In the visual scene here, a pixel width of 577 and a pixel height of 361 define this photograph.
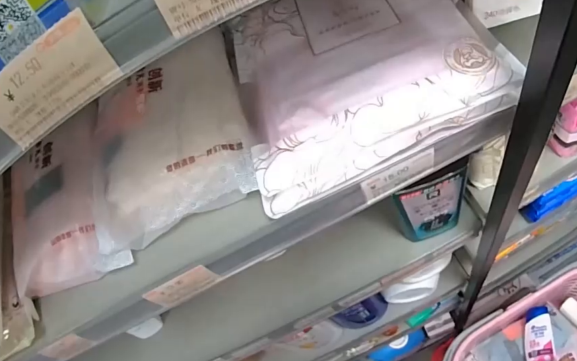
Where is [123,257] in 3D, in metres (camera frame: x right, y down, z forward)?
(-0.125, 0.054, 0.283)

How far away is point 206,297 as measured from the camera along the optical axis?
0.509 meters

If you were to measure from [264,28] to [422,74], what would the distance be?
146 mm

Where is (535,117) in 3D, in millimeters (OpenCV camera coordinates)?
(149, -39, 218)

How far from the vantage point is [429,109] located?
0.234 metres

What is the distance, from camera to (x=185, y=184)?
0.271 metres

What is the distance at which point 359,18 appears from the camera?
0.285 m

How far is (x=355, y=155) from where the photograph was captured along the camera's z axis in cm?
25.7

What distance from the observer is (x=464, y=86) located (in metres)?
0.230

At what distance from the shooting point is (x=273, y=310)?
50.7 cm

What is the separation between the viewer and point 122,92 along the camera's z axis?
318 mm

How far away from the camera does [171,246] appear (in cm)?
28.9

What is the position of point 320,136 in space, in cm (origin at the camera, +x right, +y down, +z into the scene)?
(1.9, -2.6, 24.7)
